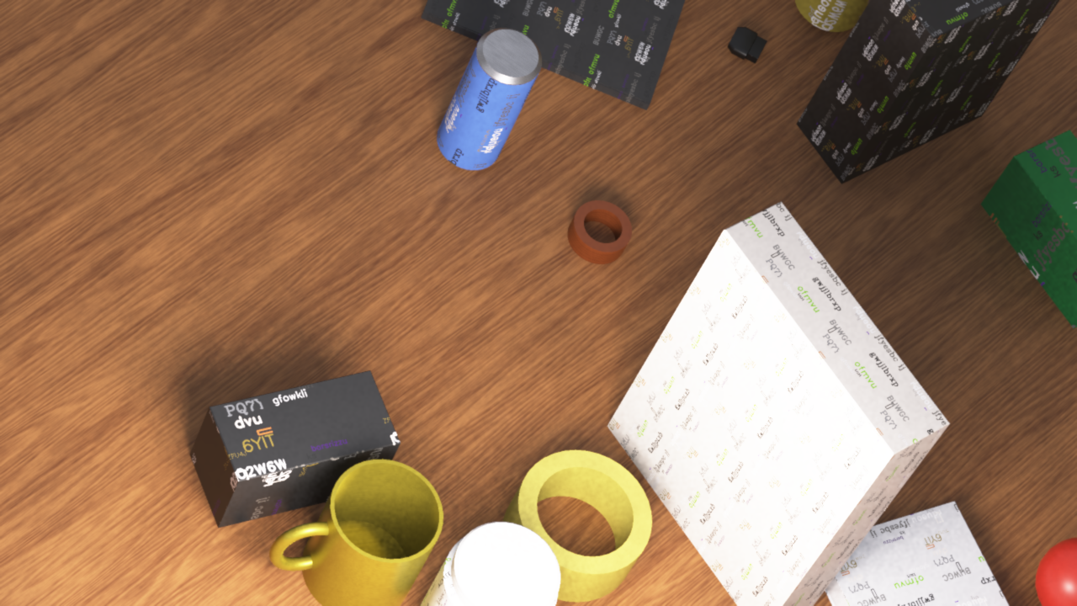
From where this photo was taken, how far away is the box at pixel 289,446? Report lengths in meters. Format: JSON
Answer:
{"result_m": 2.79}
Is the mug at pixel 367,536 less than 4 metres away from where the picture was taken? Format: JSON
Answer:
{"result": true}
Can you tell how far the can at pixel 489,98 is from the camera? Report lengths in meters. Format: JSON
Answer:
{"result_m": 2.97}
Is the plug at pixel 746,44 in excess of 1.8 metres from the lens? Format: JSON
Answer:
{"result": true}
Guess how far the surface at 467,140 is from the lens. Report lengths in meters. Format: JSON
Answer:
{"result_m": 3.02}
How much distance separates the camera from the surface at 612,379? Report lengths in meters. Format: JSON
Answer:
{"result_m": 2.99}
